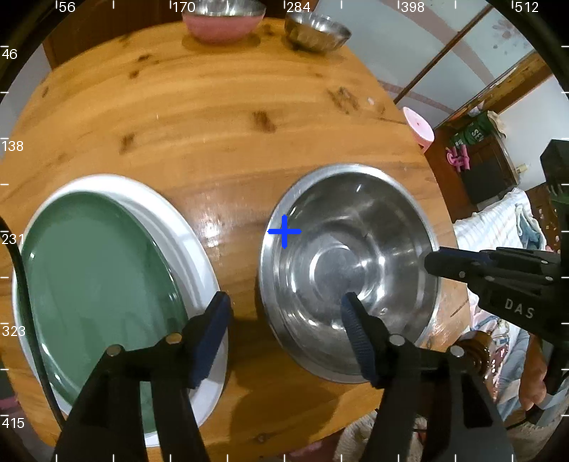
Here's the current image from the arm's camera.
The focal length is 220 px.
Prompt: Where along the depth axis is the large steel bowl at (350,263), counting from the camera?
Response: 0.179 m

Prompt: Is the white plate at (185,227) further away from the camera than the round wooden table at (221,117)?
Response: no

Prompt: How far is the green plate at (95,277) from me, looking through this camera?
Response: 0.107 m

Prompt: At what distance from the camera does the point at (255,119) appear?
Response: 0.196 m

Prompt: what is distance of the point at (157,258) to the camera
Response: 0.107 m

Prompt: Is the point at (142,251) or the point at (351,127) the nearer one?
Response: the point at (142,251)

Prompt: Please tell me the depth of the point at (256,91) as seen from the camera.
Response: 0.206 m

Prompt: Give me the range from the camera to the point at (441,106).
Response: 1.079 m

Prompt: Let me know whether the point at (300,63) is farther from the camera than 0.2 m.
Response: yes

